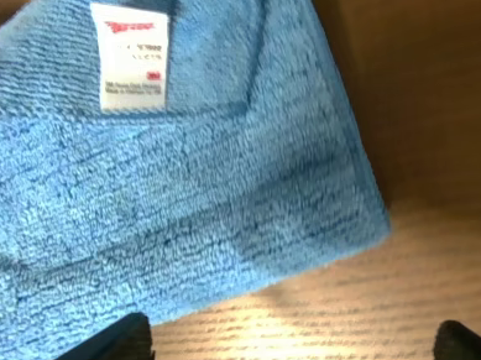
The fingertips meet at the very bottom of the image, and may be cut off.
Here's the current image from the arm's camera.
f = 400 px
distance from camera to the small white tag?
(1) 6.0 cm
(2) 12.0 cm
(2)

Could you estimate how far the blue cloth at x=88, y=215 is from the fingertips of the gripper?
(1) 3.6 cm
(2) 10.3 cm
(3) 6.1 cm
(2)

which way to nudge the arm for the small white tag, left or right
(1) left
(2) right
(1)

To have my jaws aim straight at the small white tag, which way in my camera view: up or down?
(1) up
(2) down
(1)

